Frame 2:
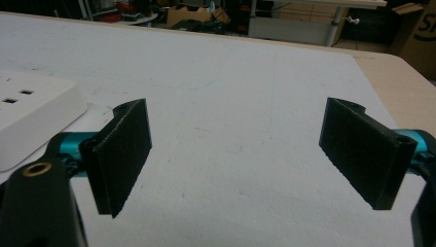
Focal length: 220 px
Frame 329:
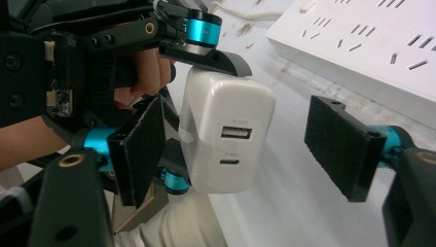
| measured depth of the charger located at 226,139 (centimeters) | 8.4 |
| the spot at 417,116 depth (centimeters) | 12.9 |
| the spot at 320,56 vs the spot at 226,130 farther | spot at 320,56 |
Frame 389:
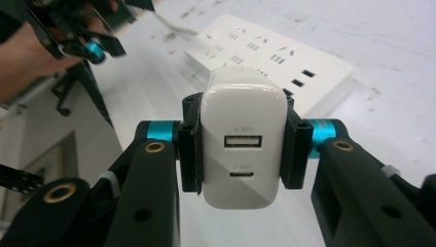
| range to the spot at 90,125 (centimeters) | 168.5 |
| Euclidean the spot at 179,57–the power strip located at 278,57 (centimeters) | 19.0 |
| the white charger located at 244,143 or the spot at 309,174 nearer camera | white charger located at 244,143 |
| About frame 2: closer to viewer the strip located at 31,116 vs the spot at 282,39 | strip located at 31,116 |
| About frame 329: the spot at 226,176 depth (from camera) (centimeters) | 9.0 |
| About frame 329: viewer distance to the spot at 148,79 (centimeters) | 17.0 |
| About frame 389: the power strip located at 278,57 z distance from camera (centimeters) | 23.8 |
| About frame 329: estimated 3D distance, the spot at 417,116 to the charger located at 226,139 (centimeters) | 12.2 |
